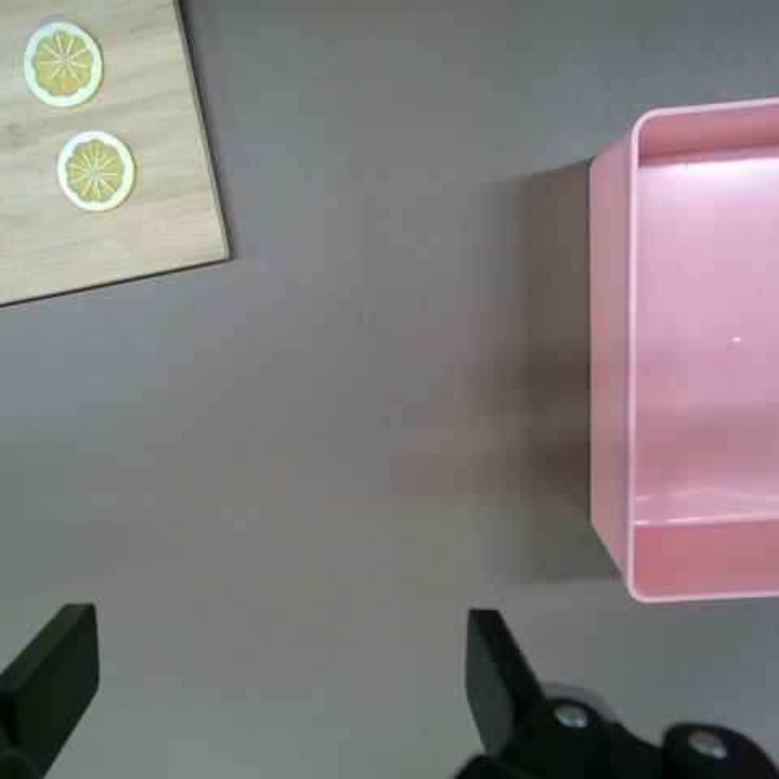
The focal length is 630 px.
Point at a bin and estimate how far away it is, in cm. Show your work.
Pixel: (611, 374)
Edge pixels: (716, 106), (716, 598)
Span in pixels = 598 − 106 = 492 px
Real span ≈ 32.2 cm
Distance = focal length × real span / span in pixels = 630 × 32.2 / 492 = 41.2 cm
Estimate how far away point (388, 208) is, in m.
0.49
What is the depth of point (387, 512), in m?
0.54
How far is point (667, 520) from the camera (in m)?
0.52
